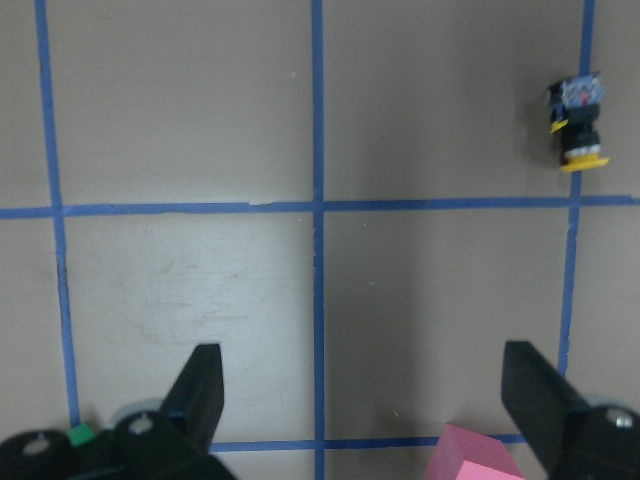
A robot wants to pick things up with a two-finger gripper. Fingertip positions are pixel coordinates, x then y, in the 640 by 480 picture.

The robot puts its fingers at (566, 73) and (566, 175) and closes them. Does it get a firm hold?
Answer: Yes

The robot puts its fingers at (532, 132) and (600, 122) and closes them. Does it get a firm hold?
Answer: Yes

